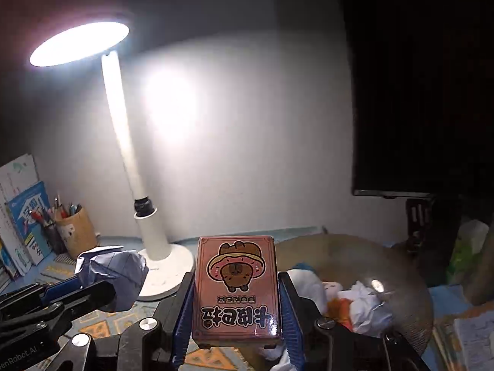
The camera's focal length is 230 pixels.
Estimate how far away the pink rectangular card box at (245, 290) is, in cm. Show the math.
Physical span ≈ 3.8 cm
Opposite edges: (196, 292), (277, 290)
Span in pixels = √((277 − 196)² + (292 − 290)²) = 81 px
Distance from the camera = focal length × physical span / span in pixels = 230 × 3.8 / 81 = 10.8 cm
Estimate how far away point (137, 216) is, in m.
0.417
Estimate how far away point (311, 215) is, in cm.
43.6
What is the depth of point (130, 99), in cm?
38.6
